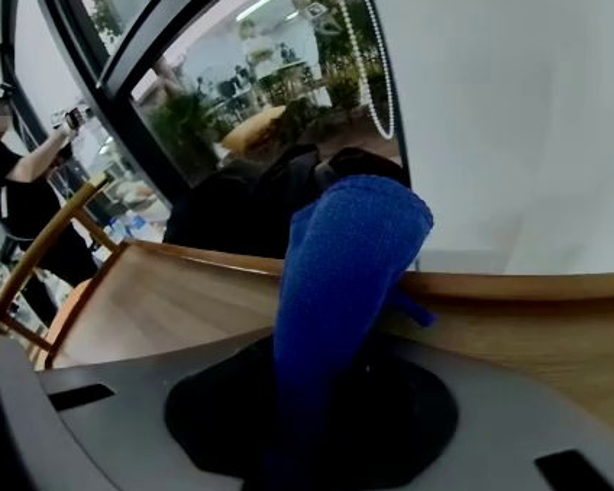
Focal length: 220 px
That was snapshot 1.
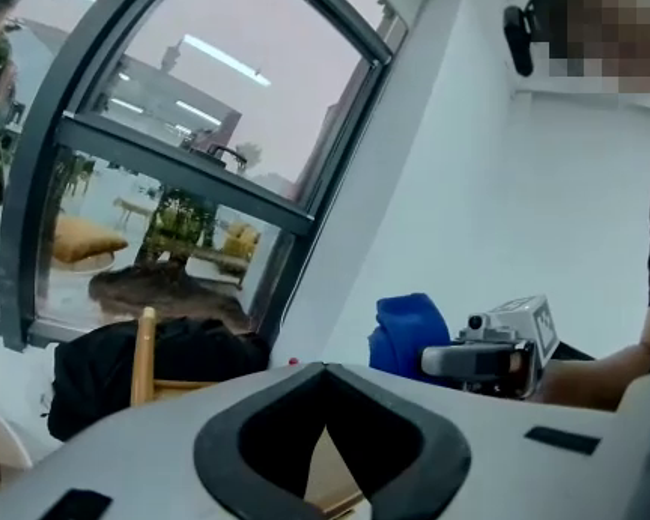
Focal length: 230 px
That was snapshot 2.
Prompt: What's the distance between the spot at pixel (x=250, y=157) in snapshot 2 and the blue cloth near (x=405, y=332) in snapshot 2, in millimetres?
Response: A string stretched from the spot at pixel (x=250, y=157) in snapshot 2 to the blue cloth near (x=405, y=332) in snapshot 2 would measure 694 mm.

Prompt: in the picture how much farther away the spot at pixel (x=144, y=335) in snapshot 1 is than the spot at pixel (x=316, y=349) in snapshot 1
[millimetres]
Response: Relative to the spot at pixel (x=316, y=349) in snapshot 1, the spot at pixel (x=144, y=335) in snapshot 1 is further back by 94 mm.

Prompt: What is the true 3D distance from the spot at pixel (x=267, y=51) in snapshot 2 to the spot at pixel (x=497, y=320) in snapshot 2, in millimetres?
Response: The straight-line distance between the spot at pixel (x=267, y=51) in snapshot 2 and the spot at pixel (x=497, y=320) in snapshot 2 is 902 mm.

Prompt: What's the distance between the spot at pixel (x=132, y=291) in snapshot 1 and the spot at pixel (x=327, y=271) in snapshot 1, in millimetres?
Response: The spot at pixel (x=132, y=291) in snapshot 1 and the spot at pixel (x=327, y=271) in snapshot 1 are 281 mm apart.

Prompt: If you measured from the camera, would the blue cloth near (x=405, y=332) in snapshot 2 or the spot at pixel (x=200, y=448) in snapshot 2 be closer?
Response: In the comparison between the blue cloth near (x=405, y=332) in snapshot 2 and the spot at pixel (x=200, y=448) in snapshot 2, the closer to the camera is the spot at pixel (x=200, y=448) in snapshot 2.

